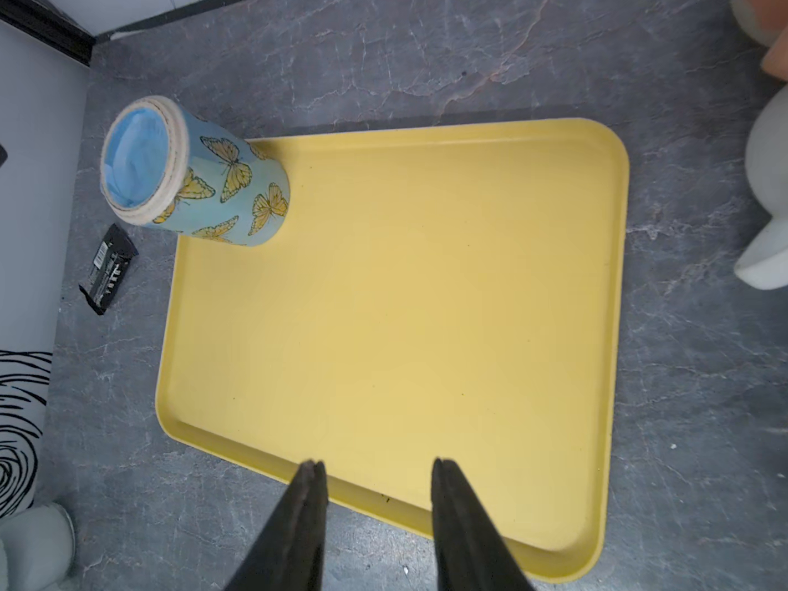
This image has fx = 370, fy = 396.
If the length of the butterfly mug is found by multiplying the length of the yellow plastic tray @ [409, 334] by some factor, would a factor bigger than 1 be wrong?
A) no
B) yes
B) yes
Laying a cloth over one half of the frame, right or left, which half leaves the butterfly mug uncovered?
A) right
B) left
A) right
